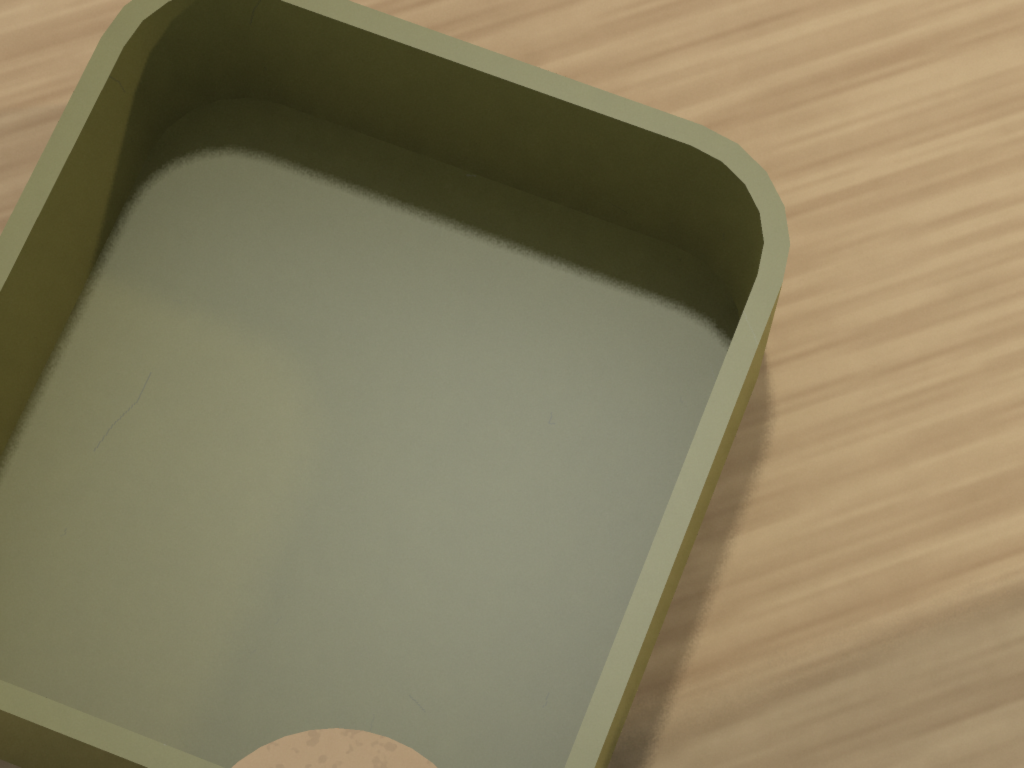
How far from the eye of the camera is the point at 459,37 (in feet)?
2.105

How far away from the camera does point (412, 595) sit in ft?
1.929

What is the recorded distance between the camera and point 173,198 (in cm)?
62.2

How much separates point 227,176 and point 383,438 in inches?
2.88

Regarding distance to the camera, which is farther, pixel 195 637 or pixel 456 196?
pixel 456 196

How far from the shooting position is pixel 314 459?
0.599m

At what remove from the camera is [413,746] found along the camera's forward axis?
57.6 cm

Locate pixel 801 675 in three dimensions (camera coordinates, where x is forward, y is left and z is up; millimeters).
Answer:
(586, -62, -62)

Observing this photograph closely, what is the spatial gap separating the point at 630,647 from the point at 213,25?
17.0 centimetres

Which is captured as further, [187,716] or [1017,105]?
[1017,105]

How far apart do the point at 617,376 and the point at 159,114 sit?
0.119m

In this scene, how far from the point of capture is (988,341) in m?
0.615

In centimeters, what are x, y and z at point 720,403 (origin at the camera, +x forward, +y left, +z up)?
(55.1, -4.2, -0.4)

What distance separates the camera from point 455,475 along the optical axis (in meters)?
0.598

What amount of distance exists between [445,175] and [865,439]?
11.2cm

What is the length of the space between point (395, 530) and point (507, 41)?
12.4 cm

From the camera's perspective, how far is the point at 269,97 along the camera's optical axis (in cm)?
62.9

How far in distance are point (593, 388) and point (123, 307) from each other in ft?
0.349

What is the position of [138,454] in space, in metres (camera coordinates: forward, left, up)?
(0.599, 0.082, -0.015)

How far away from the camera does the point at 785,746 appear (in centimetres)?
58.0
